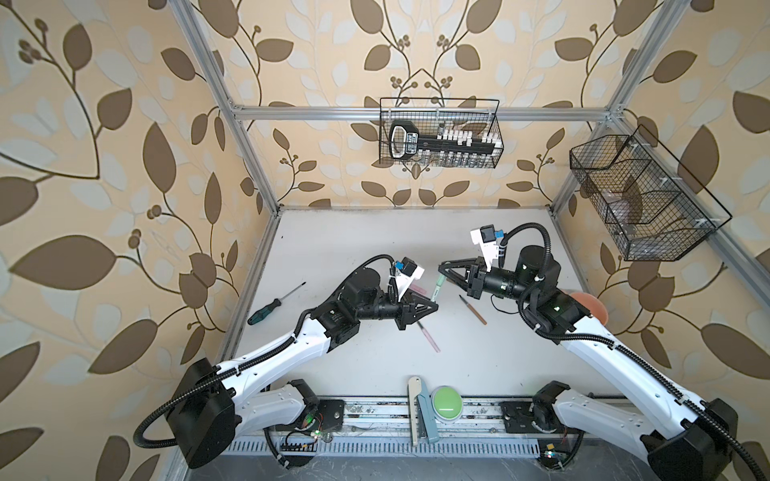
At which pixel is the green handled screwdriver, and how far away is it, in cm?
(267, 310), 92.0 cm
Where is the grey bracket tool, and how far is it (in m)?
(418, 397), 0.750 m
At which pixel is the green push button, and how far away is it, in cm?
(447, 402), 75.0 cm
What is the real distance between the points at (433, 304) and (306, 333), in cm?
29.1
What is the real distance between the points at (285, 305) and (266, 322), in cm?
7.5
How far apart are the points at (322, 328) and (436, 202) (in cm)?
82.3
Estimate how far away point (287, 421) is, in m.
0.62
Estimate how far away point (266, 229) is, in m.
1.22
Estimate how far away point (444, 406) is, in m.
0.74
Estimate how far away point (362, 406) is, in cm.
77.1
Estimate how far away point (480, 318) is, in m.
0.92
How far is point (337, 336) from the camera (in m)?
0.56
